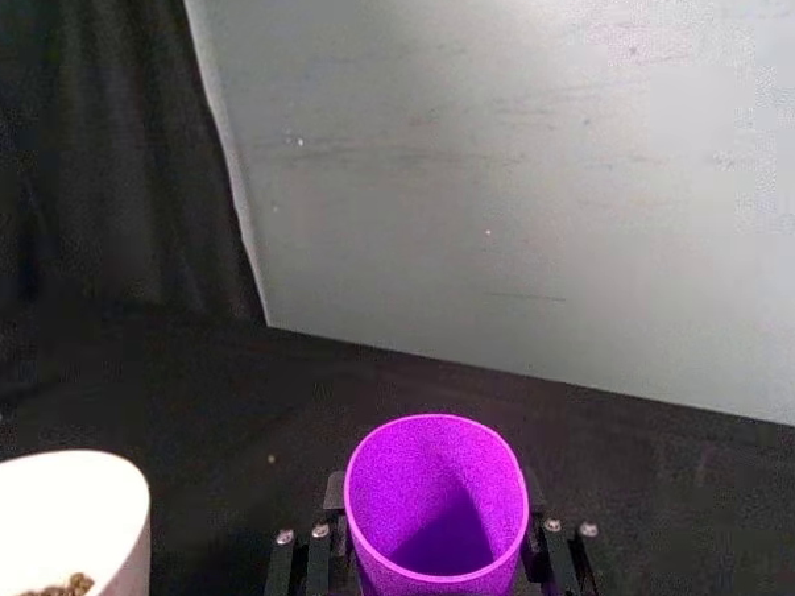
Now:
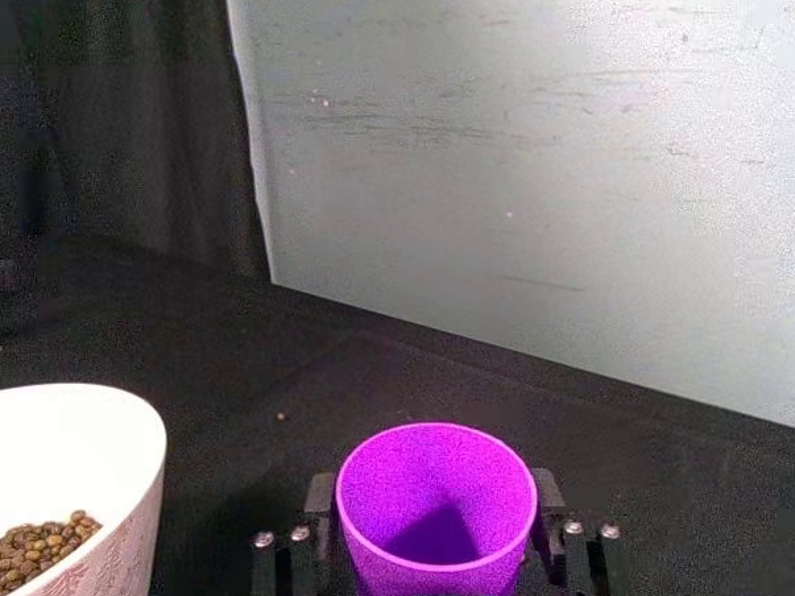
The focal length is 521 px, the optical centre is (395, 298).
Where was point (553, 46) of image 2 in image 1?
[510, 70]
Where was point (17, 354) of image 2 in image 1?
[16, 421]
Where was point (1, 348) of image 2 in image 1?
[1, 417]
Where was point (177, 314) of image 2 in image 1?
[169, 365]
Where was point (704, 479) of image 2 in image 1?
[682, 481]
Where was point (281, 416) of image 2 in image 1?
[271, 458]
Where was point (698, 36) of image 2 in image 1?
[645, 47]
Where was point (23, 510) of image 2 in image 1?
[23, 578]
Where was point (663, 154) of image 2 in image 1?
[628, 162]
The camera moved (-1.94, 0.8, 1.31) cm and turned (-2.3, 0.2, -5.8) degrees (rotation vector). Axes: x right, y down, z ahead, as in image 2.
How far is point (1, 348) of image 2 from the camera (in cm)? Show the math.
In image 1: (1, 417)
Lens distortion: small
With the camera's turn undone = (1, 417) rotated by (2.3, -0.2, 5.8) degrees = (-8, 355)
Disparity in x = -8 − 1 = -9 px, too small to triangulate
Depth by eye ≈ 43.9 cm
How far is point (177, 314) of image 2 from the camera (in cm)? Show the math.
In image 1: (169, 365)
Lens distortion: small
With the camera's turn undone = (169, 365) rotated by (2.3, -0.2, 5.8) degrees = (163, 321)
Disparity in x = 163 − 177 = -14 px
Pixels from centre = 163 − 395 = -232 px
Depth = (focal length × move right − pixels from centre × move ahead) ÷ disparity = (521 × (-1.94) − (-232) × 1.31) ÷ (-14) = (-1010.74 − (-303.92)) ÷ (-14) = -706.82 ÷ (-14) = 50.5 cm
